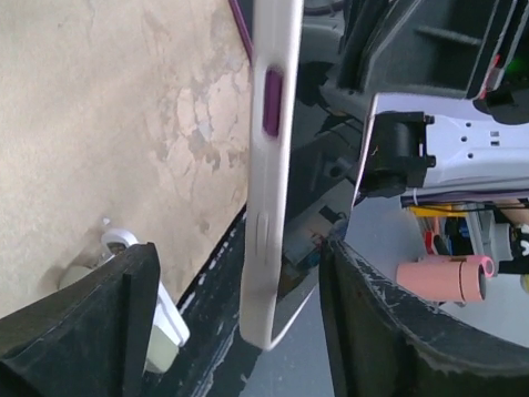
To line the gripper up with the white phone case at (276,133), it needs to move 0.4 in to the right.
